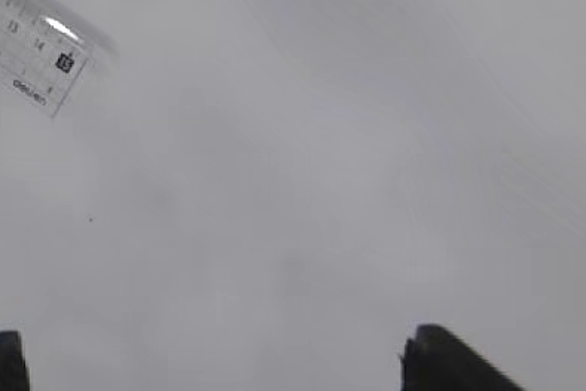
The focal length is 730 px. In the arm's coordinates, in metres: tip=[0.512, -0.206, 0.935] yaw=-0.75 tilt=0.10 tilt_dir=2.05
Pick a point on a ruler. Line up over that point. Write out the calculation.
Ruler: at (15, 37)
Going straight down, the gripper lands at: (243, 114)
Gap right in the picture ≈ -0.073 m
Gap up in the picture ≈ 0.027 m
Picture right, in the arm's axes = (cos(yaw), sin(yaw)) = (cos(-0.75), sin(-0.75)) = (0.732, -0.682)
Picture up, in the arm's axes = (-sin(yaw), cos(yaw)) = (0.682, 0.732)
Move = gap right * picture right + gap up * picture up = -0.073 * (0.732, -0.682) + 0.027 * (0.682, 0.732) = (-0.035, 0.070) m
Goal = tip + move = (0.512, -0.206) + (-0.035, 0.070) = (0.477, -0.136) m
Distance to move = sqrt((-0.035)^2 + 0.070^2) = 0.078 m
Lined up before moving (within 0.02 m)? 0.078 >= 0.02, so no
